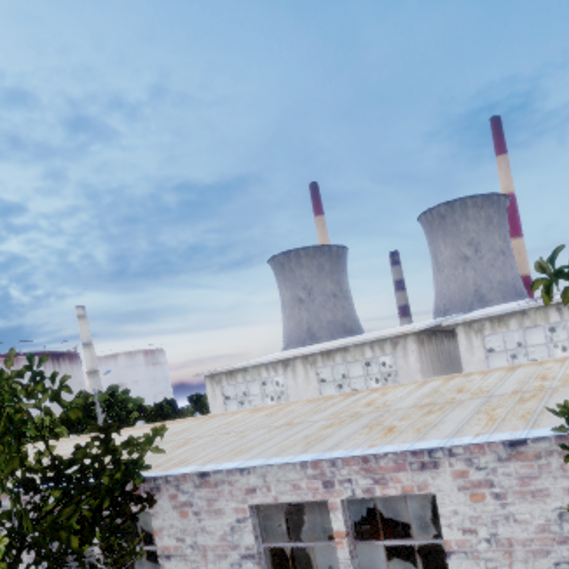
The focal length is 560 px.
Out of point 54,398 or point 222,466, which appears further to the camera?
point 222,466

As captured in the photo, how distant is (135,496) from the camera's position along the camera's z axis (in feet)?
32.8

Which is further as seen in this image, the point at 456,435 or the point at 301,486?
the point at 301,486

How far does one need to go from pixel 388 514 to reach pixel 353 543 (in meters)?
12.3

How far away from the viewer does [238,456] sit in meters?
10.7

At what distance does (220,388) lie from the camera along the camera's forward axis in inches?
1568

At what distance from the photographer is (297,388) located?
36090mm

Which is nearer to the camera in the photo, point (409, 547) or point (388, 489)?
point (388, 489)

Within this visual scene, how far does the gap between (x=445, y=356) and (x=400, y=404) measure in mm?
25032

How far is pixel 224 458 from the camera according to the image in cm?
1092

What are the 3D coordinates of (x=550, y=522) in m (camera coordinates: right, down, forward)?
(3.68, 3.32, 6.86)

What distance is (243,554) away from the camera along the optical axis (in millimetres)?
9945

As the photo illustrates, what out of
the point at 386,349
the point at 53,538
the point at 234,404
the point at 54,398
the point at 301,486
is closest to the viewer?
the point at 54,398

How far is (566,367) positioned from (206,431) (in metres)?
9.24

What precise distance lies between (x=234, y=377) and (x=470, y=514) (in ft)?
106

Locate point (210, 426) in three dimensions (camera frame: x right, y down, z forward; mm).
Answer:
(-2044, 4127, 15798)

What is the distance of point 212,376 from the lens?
132 ft

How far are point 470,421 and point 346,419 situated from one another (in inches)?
138

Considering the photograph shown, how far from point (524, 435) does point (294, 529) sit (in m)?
7.70

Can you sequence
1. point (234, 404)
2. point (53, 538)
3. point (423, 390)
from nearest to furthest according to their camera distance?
point (53, 538)
point (423, 390)
point (234, 404)

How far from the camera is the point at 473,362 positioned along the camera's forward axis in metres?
29.4

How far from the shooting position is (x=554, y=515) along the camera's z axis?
684cm

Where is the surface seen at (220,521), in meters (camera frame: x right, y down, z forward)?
(-1.21, 4.53, 10.29)
